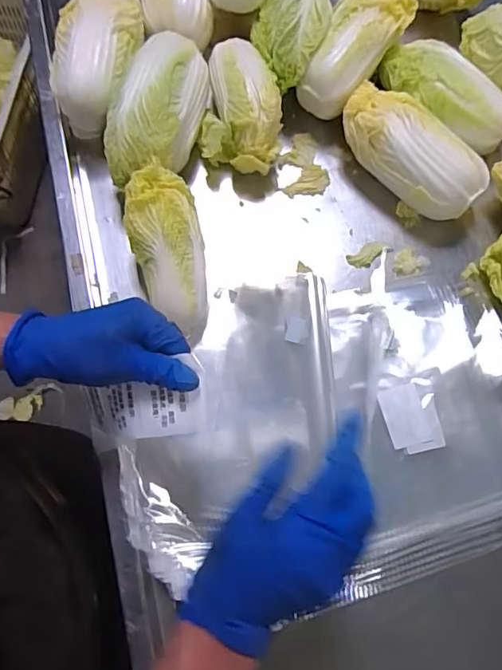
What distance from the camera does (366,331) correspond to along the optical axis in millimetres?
556

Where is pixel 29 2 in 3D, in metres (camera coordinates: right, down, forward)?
(-0.279, -0.418, 0.649)

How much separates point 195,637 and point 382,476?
0.853 ft

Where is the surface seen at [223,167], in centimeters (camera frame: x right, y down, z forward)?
(-3.3, -20.5, 62.5)

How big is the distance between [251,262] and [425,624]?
1.354 feet

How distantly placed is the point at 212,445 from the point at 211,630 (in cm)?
23.6

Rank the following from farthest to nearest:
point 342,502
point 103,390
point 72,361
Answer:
point 103,390
point 72,361
point 342,502

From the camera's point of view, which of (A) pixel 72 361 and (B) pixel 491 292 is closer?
(A) pixel 72 361

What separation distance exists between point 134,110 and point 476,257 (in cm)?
41.9

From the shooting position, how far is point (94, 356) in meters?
0.368

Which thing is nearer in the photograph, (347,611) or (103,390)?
(103,390)

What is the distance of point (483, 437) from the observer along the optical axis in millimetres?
522

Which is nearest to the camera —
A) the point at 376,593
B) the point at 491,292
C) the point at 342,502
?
the point at 342,502

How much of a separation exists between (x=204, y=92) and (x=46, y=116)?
18.5cm

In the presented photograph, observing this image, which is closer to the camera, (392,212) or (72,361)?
(72,361)

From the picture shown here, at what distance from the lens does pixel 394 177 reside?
573 millimetres

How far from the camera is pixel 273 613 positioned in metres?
0.318

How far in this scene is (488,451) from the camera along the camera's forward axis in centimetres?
51.9

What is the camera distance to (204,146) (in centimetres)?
61.0

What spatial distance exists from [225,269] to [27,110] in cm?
110.4

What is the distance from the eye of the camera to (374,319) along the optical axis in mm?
559

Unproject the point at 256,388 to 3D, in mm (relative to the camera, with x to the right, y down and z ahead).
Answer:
(6, 56, 536)

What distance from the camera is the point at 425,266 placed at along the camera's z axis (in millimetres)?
589
